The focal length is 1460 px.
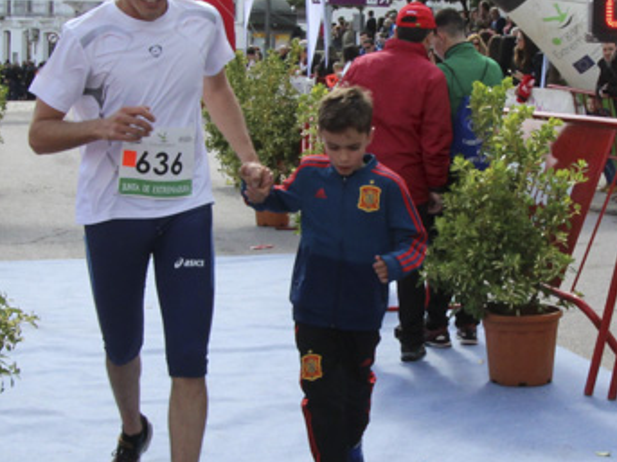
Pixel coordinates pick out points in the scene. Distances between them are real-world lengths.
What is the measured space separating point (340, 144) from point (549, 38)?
31.4 feet

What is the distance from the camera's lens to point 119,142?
178 inches

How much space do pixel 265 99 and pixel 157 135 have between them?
9.36 metres

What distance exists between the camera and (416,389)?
6.73 metres

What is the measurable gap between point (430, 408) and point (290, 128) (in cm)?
747

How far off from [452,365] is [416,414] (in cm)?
96

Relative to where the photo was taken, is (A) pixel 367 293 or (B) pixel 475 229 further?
(B) pixel 475 229

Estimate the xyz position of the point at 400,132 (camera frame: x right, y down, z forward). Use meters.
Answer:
(0.45, -0.48, 7.12)

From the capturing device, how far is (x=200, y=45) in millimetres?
4659

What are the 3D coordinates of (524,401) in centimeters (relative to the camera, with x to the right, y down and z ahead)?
(96, 76, 646)

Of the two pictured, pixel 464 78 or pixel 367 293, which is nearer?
pixel 367 293

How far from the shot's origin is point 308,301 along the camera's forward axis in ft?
15.5

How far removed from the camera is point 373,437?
590 cm

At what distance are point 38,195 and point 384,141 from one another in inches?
339

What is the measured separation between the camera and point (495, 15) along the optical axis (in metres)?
24.8

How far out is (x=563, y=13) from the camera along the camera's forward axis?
45.1 feet

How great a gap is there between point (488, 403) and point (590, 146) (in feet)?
5.39

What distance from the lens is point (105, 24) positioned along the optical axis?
180 inches

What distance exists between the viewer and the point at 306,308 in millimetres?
4735

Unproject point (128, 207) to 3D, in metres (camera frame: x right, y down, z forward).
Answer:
(-0.55, -0.07, 4.50)
